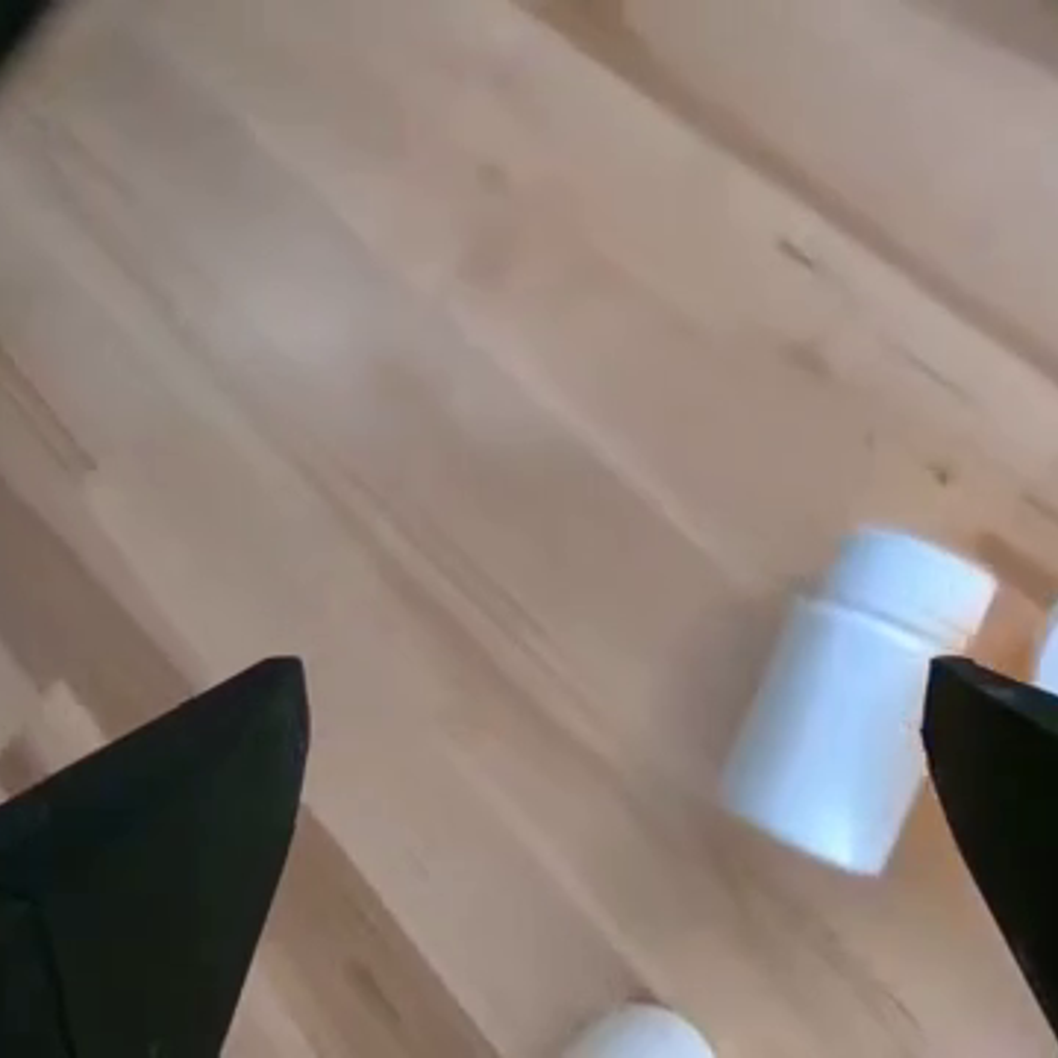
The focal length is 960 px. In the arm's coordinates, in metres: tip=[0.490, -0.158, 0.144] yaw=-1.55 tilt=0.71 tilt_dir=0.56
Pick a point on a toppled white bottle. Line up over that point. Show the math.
Toppled white bottle: pixel (847, 700)
Spot straight below the gripper: (792, 720)
Offset right in the picture ≈ 0.011 m
Offset up in the picture ≈ 0.004 m
Picture right, in the arm's axes = (cos(yaw), sin(yaw)) = (cos(-1.55), sin(-1.55)) = (0.021, -1.000)
Picture up, in the arm's axes = (-sin(yaw), cos(yaw)) = (1.000, 0.021)
Move = offset right × picture right + offset up × picture up = 0.011 × (0.021, -1.000) + 0.004 × (1.000, 0.021) = (0.004, -0.011) m
New position = tip + move = (0.490, -0.158) + (0.004, -0.011) = (0.494, -0.169) m
Distance to move = √(0.004² + (-0.011)²) = 0.012 m
Lined up before moving (within 0.02 m)? 0.012 < 0.02, so yes
